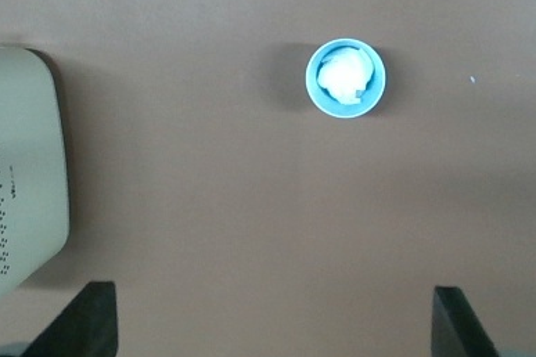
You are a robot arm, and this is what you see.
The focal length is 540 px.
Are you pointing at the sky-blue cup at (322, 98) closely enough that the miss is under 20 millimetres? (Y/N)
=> N.
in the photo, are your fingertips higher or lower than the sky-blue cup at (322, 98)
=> Lower.
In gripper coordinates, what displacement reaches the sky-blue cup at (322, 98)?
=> Right 23 millimetres, then up 41 millimetres, then forward 400 millimetres.
